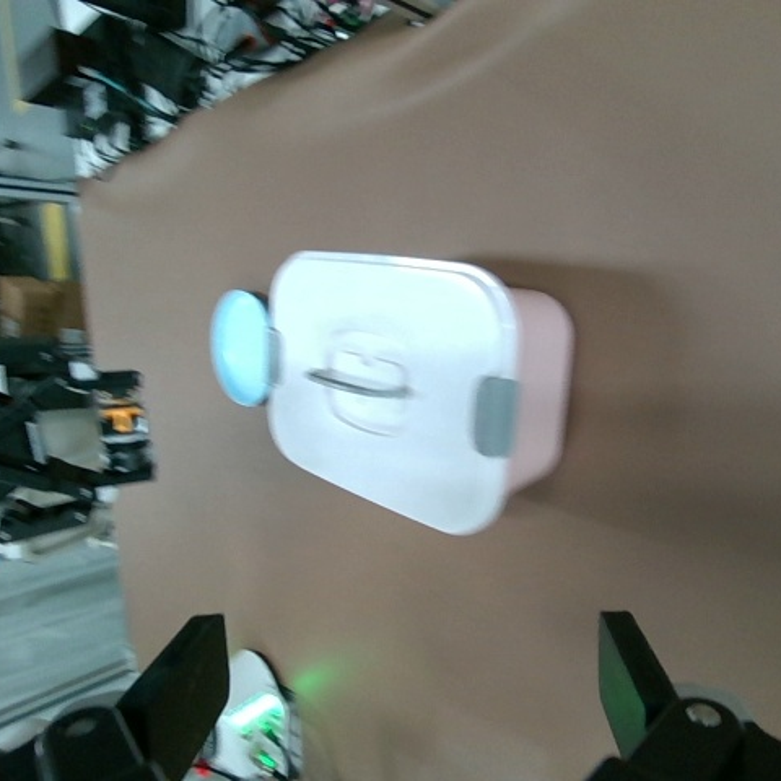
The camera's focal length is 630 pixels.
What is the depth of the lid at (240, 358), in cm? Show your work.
True size ≈ 18.5 cm
Edge pixels: (240, 290), (240, 404)
Size in the image = 404 - 290 = 114 px
Distance from the camera = focal length · true size / size in the image = 630 · 18.5 / 114 = 102.2 cm
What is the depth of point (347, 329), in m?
0.619
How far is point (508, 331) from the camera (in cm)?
49.7
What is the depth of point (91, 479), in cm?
43.1
